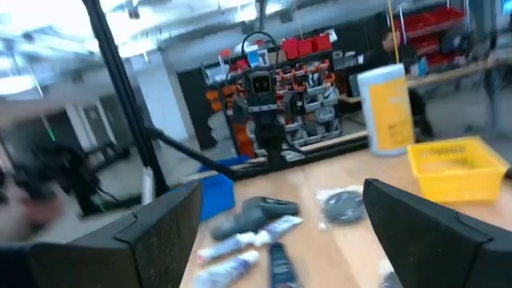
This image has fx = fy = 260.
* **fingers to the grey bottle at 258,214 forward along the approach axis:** 30.8 centimetres
